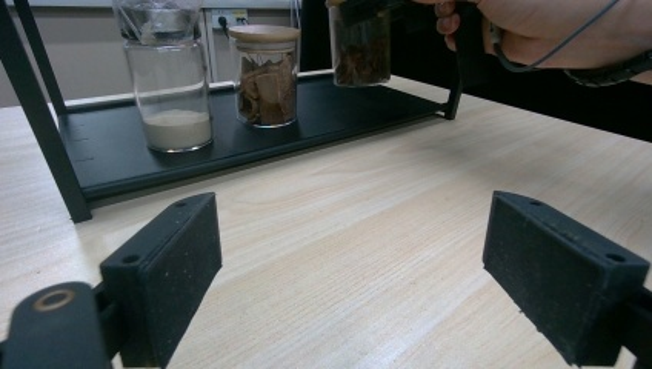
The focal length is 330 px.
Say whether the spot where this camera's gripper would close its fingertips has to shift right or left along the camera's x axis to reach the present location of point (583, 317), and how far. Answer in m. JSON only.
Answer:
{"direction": "right", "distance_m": 0.042}

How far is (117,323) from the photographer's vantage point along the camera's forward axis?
6.1 centimetres

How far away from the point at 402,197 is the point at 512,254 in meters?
0.164

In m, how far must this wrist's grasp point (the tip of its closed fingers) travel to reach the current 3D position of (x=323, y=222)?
0.109

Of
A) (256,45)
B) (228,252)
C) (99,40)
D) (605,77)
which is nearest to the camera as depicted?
(228,252)

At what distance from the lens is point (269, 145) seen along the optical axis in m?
0.301

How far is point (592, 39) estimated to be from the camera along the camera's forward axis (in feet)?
0.728

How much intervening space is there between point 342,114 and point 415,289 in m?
0.252

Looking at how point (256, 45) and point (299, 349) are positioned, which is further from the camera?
point (256, 45)

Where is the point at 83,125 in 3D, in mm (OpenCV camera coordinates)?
(-232, -57, 318)

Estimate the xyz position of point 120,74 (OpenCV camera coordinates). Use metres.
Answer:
(-0.880, -0.474, 1.422)

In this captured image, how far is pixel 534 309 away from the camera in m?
0.081

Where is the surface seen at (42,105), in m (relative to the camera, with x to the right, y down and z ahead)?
(-0.149, -0.042, 0.174)

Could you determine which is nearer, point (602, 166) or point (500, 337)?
point (500, 337)

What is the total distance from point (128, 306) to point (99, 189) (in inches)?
7.39

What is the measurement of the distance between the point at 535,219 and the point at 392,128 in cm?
30.9

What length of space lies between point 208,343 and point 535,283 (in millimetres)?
126

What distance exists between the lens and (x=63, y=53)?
127.9cm

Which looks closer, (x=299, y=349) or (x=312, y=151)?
(x=299, y=349)

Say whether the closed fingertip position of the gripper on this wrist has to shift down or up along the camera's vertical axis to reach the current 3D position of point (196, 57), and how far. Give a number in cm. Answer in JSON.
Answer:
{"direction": "up", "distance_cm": 10.4}

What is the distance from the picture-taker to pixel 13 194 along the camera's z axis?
232 millimetres

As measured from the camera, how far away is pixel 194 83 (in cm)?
25.9

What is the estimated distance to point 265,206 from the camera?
0.233m

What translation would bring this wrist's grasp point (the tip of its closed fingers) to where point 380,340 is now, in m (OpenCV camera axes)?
(0.015, 0.061, 0.033)

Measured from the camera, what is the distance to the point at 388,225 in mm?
220

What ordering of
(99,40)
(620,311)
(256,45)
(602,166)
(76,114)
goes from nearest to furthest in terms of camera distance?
(620,311), (256,45), (602,166), (76,114), (99,40)
